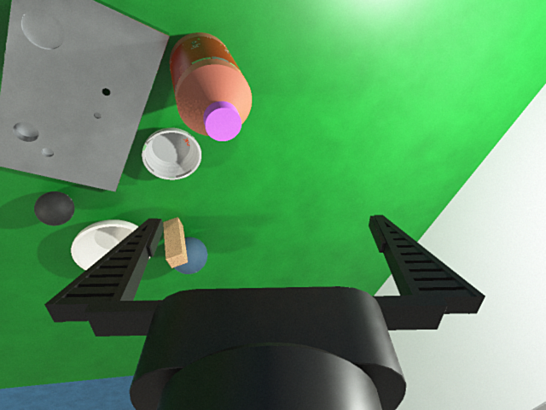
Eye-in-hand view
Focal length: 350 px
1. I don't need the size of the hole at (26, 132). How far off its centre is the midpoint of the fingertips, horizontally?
20.3 centimeters
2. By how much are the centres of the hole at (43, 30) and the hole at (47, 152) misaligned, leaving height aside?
13.2 centimeters
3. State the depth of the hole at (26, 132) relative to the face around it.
1.1 centimeters
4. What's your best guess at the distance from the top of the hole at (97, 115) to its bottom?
0.3 centimeters
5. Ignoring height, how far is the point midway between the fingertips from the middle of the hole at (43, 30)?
14.5 centimeters
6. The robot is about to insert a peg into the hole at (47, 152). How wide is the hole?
1.2 centimeters
